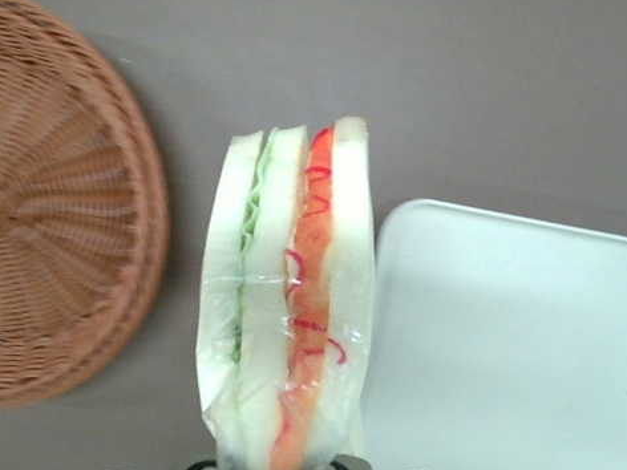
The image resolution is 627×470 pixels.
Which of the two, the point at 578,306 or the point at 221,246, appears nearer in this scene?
the point at 221,246

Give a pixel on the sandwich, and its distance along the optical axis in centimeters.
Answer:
(287, 328), 13.6 centimeters

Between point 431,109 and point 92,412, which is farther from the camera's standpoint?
point 92,412

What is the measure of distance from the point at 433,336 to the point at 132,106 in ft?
0.919

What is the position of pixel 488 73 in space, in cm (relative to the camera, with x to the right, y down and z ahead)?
(13.1, -12.0, 39.0)

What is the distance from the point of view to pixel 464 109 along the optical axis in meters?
0.394

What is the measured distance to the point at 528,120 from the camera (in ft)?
1.289

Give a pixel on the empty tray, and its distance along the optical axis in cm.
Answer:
(558, 365), 41.1 cm

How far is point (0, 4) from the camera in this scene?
338 mm

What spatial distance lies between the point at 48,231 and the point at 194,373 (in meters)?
0.159

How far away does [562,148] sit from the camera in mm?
395

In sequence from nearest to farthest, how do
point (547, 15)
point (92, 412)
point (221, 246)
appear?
point (221, 246) < point (547, 15) < point (92, 412)

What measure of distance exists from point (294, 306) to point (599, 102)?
35.5 cm

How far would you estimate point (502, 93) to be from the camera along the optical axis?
15.41 inches

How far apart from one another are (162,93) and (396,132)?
179 millimetres

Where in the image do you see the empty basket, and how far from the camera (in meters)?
[4,194], 0.394 meters

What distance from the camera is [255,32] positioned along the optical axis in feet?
1.281

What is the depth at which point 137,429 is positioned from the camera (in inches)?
16.83

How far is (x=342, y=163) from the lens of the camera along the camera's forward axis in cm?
17.3

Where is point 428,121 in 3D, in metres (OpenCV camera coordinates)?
(0.087, -0.086, 0.395)
